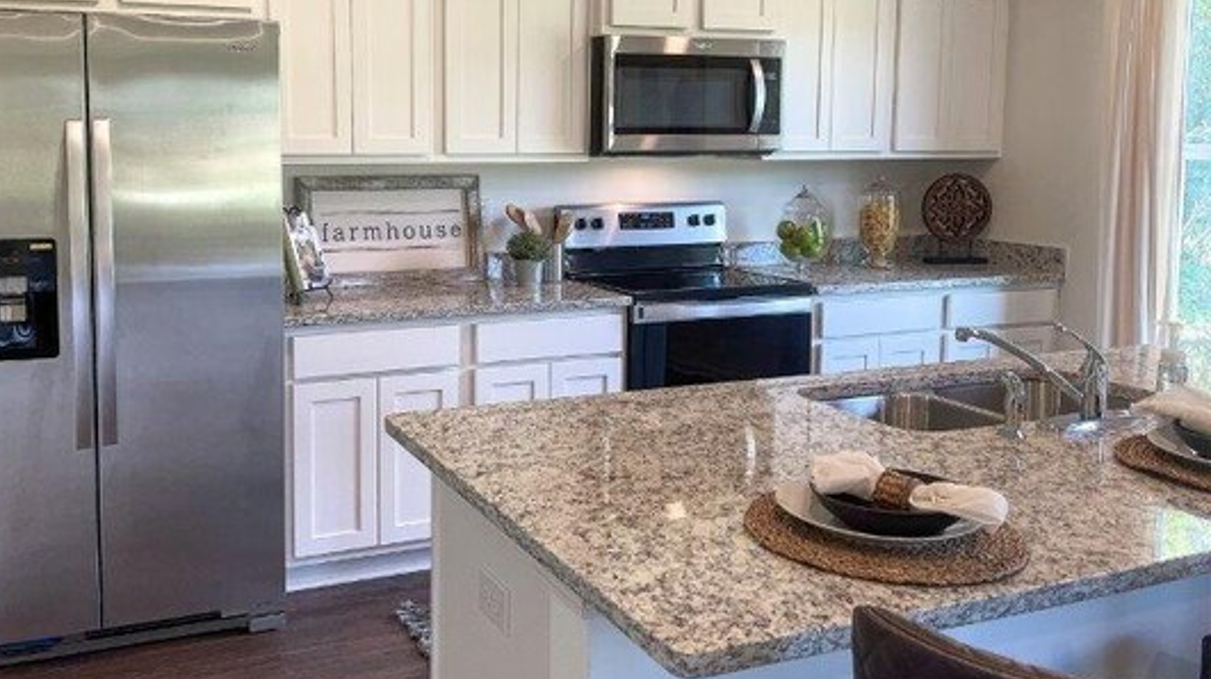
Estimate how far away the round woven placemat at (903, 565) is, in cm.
138.8
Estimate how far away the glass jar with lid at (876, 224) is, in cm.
441.8
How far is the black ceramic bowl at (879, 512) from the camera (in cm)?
140.4
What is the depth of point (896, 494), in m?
1.41
